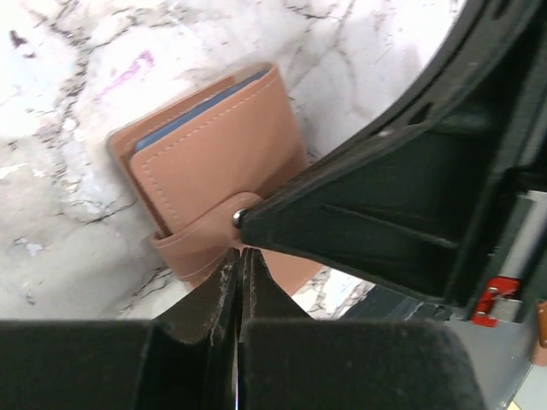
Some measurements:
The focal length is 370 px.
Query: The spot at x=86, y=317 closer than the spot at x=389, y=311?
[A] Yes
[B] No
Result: [A] Yes
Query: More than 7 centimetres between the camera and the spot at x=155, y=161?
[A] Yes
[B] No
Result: [A] Yes
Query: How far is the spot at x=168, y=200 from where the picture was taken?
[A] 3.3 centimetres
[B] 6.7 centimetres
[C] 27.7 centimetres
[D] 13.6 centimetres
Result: [D] 13.6 centimetres
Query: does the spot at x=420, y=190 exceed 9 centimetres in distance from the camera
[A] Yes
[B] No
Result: [A] Yes
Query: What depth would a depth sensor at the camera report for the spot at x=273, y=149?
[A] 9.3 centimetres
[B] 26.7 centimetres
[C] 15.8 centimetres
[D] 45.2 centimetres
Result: [C] 15.8 centimetres
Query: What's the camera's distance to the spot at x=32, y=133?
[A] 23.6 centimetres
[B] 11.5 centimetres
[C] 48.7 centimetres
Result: [B] 11.5 centimetres
